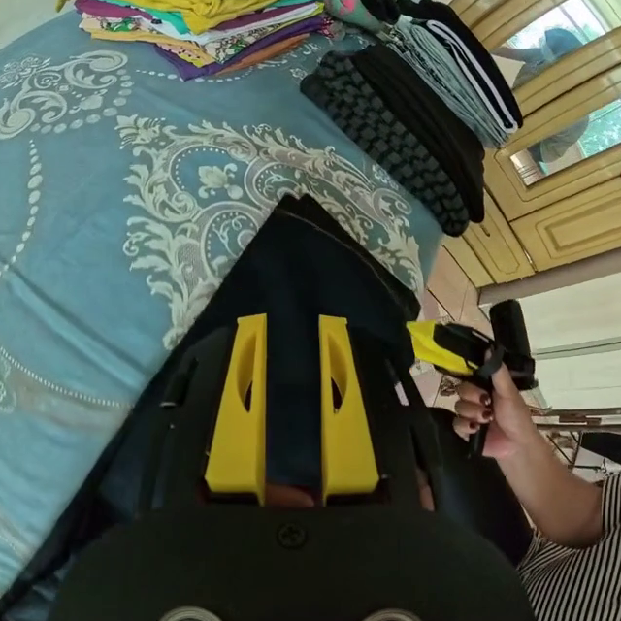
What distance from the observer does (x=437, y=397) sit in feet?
5.539

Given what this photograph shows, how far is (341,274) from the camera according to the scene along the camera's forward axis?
0.476 metres

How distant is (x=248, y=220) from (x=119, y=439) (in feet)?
1.230

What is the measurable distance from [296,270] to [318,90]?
1.566ft

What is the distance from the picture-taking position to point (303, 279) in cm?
43.8

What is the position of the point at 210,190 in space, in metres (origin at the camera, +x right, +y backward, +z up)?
(-0.163, -0.410, 0.200)

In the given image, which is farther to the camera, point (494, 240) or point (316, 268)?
point (494, 240)

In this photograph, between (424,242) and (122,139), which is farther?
(424,242)

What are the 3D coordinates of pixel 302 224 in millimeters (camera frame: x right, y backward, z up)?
(-13, -458, 148)

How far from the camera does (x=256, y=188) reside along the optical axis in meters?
0.449

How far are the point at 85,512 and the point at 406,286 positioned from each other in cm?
66.0

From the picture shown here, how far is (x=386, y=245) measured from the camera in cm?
55.2

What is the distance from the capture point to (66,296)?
283 mm

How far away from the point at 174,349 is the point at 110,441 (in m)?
0.156

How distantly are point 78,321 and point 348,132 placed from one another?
0.669m

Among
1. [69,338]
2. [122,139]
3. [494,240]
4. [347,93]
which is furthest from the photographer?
[494,240]

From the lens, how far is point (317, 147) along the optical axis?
0.539 meters

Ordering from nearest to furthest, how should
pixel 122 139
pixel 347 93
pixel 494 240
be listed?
pixel 122 139 → pixel 347 93 → pixel 494 240

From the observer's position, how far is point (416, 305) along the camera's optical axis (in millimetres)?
532

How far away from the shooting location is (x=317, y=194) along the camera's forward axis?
0.504 metres

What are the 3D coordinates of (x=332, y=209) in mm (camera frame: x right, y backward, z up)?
(44, -515, 198)

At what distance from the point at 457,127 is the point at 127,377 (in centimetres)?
107.0
